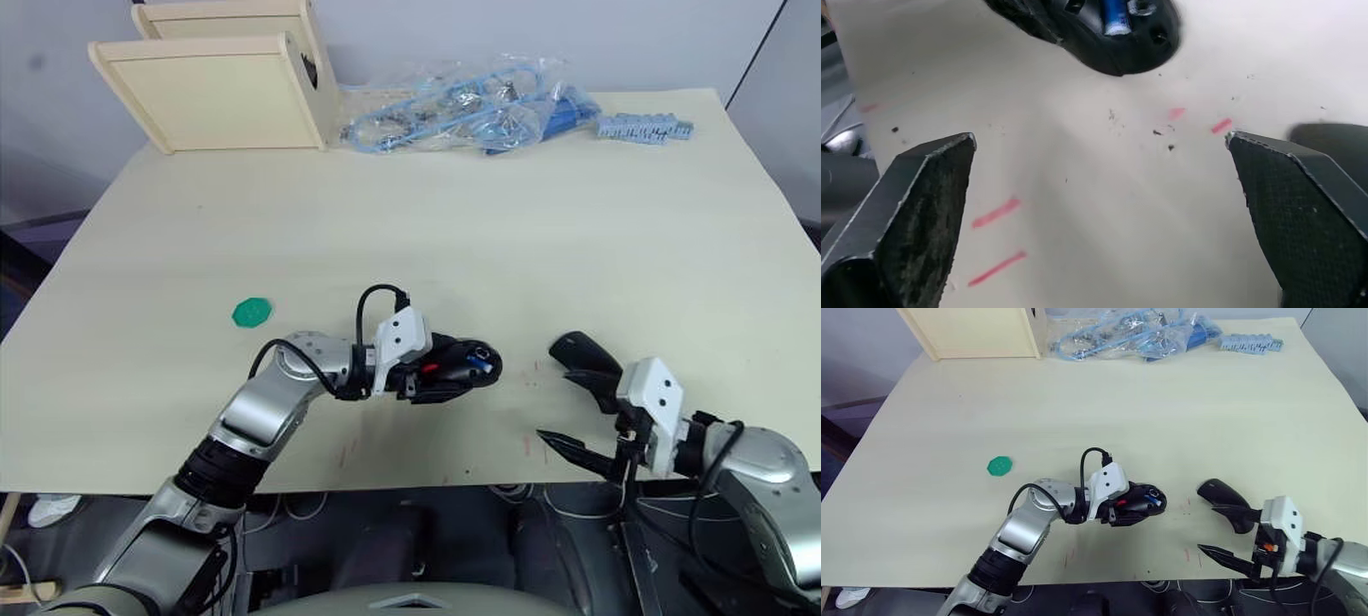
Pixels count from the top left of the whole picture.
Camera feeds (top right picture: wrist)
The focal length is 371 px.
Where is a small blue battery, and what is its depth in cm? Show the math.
Position in the image: (1114, 10)
Opposite edges: (1102, 12), (1126, 9)
Span in the image = √((1126 − 1102)² + (12 − 9)²) = 24 px
Real span ≈ 1.2 cm
Depth = focal length × real span ÷ span in the image = 371 × 1.2 ÷ 24 = 18.6 cm
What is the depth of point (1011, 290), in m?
0.125
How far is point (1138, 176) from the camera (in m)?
0.145
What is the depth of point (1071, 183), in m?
0.147
